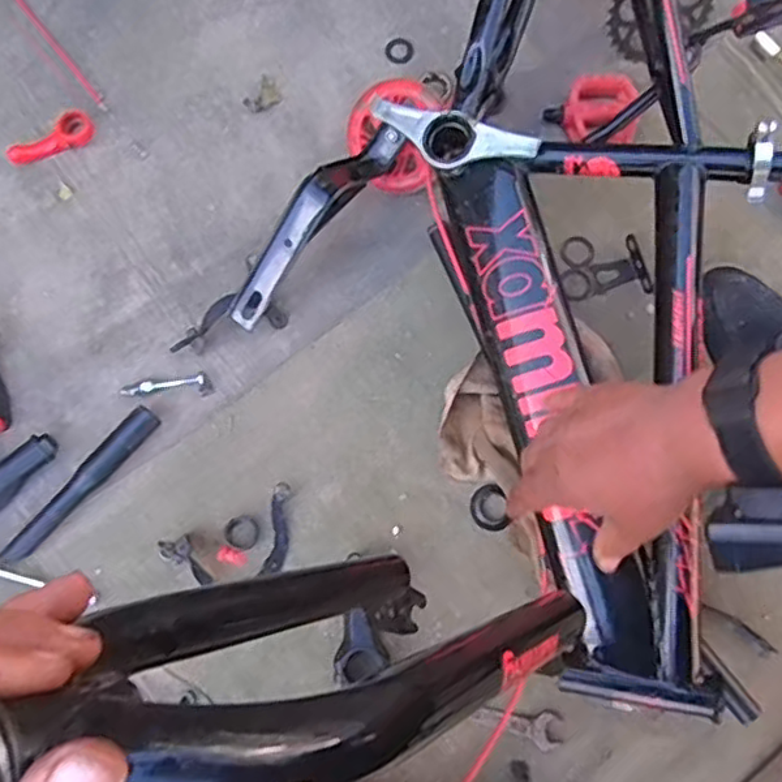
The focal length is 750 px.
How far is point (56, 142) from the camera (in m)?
0.768
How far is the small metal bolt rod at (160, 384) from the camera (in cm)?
73.9
